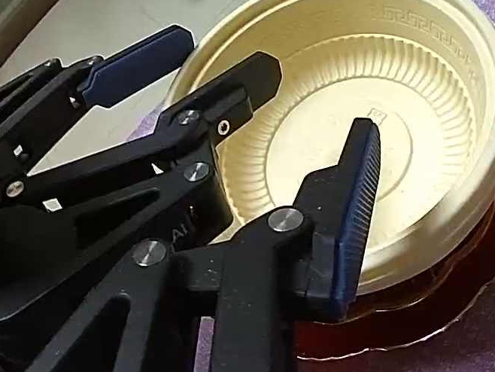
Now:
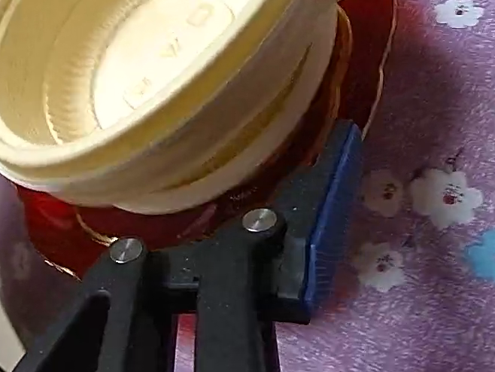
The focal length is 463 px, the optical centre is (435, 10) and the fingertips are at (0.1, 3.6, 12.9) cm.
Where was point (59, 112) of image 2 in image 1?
[236, 191]
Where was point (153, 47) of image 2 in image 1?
[327, 139]
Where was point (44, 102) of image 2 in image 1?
[224, 184]
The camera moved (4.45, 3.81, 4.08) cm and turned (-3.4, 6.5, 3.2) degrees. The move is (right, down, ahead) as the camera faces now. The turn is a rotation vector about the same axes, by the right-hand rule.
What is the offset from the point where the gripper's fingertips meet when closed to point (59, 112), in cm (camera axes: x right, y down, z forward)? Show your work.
Match in image 1: (236, 191)
Lens distortion: too large to triangulate
Depth: about 13.0 cm
Right of the camera: about -14.4 cm
Down from the camera: about 3.9 cm
From the fingertips = (right, down, depth) - fingertips = (-14.4, 3.9, 13.0) - (0.1, 3.6, 12.9) = (-14.5, 0.3, 0.1) cm
Would closing now pinch that exact spot? no
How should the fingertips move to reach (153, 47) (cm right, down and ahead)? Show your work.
Match in image 1: (327, 139)
Lens distortion: too large to triangulate
Depth: about 16.1 cm
Right of the camera: about -11.3 cm
Down from the camera: about 1.5 cm
From the fingertips = (right, down, depth) - fingertips = (-11.3, 1.5, 16.1) - (0.1, 3.6, 12.9) = (-11.4, -2.1, 3.2) cm
Would closing now pinch that exact spot? no
